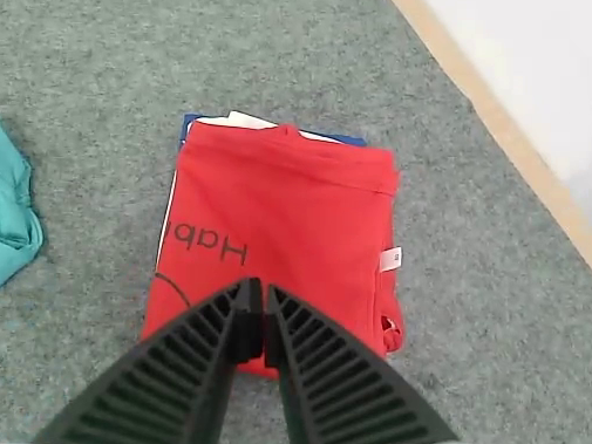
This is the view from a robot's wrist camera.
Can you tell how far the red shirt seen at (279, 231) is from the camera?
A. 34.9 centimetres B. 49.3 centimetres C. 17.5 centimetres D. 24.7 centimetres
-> A
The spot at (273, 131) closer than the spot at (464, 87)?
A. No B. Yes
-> B
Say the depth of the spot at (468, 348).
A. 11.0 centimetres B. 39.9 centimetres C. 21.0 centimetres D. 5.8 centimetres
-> B
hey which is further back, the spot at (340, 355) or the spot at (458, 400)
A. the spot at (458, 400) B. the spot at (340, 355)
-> A
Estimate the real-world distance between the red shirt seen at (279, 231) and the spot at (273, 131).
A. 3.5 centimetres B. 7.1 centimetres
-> B
